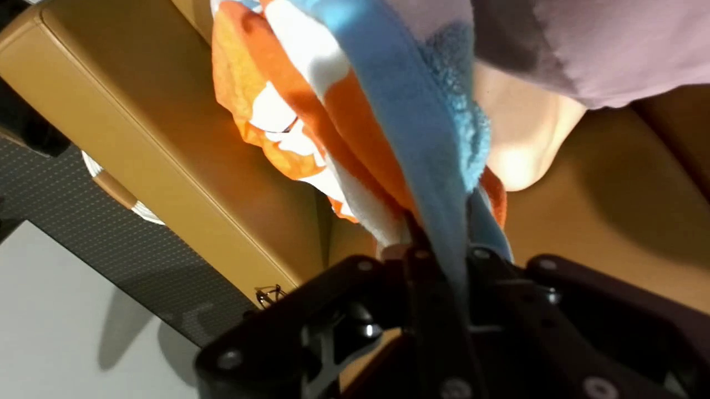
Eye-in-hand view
(1) distance from camera to the surface at (466, 269) in millimeters? Tell me briefly.
Solution: The surface at (466, 269) appears at a camera distance of 124 mm.
(2) depth from camera for the surface at (31, 299)
(in millimeters) Tell me briefly.
Solution: Seen from the camera, the surface at (31, 299) lies at a depth of 1478 mm.
(3) Quick one: the surface at (557, 193) nearer the lens than the surface at (155, 120)? Reply YES or NO.
Solution: NO
